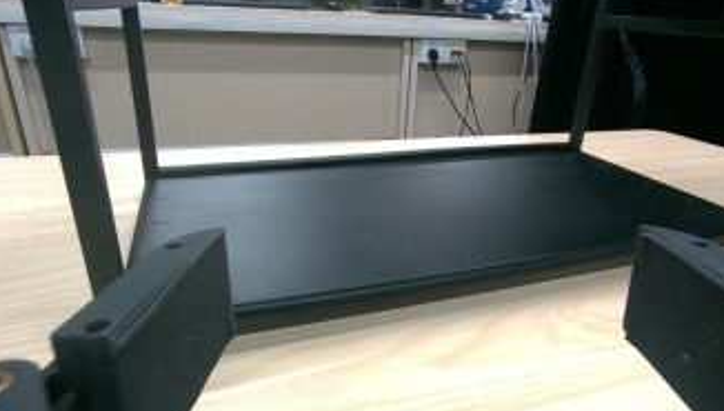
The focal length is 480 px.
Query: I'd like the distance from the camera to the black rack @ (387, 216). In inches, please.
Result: 11.5
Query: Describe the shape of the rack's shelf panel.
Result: Flat and rectangular
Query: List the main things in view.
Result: A black rack on a light wooden table, two dark gripper fingers, and a power outlet with plugged-in cords in the background.
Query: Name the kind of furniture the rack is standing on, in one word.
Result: Table
